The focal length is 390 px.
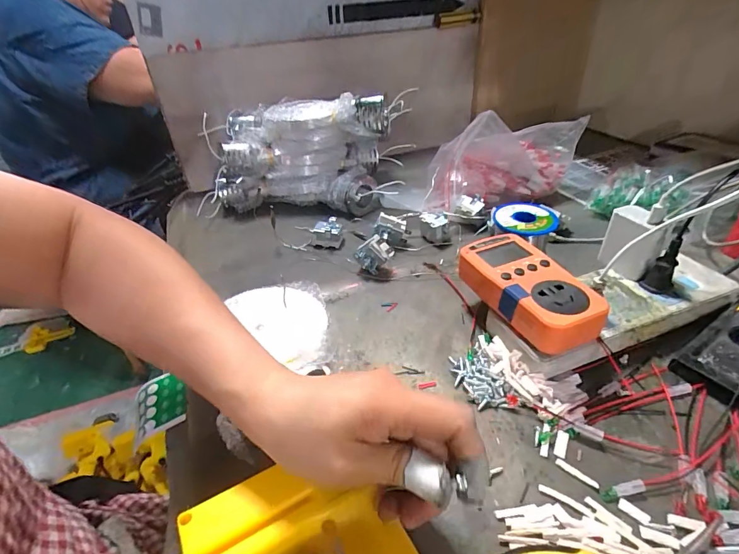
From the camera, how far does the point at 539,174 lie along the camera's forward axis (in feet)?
1.791

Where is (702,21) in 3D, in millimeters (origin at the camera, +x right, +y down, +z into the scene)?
(515, -396, 605)

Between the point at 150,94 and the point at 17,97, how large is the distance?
0.867ft

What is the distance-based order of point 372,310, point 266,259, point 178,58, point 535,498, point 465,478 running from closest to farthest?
point 465,478 → point 535,498 → point 372,310 → point 266,259 → point 178,58

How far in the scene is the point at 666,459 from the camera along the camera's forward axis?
26.8cm

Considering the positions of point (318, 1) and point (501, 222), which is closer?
point (501, 222)

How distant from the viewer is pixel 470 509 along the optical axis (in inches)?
9.87

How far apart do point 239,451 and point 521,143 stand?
52.2 centimetres

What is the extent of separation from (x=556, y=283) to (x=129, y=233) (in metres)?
0.330

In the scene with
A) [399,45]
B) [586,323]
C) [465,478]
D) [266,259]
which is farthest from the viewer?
[399,45]

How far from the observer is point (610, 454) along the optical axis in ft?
0.902

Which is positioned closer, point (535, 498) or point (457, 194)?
point (535, 498)

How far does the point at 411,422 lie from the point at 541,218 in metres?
0.309

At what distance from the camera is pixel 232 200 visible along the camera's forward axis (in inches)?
23.05

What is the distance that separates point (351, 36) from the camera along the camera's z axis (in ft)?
1.980

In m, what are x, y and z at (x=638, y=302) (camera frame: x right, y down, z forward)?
(0.241, 0.023, 0.350)

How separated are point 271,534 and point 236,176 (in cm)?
47.2

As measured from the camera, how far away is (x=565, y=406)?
0.980 feet

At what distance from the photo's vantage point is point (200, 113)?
58.2 cm

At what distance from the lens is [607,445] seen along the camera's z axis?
10.95 inches

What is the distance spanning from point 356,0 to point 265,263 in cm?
42.0

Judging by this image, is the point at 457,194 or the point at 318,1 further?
the point at 318,1

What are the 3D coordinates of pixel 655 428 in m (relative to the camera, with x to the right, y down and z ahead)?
(0.211, 0.112, 0.288)
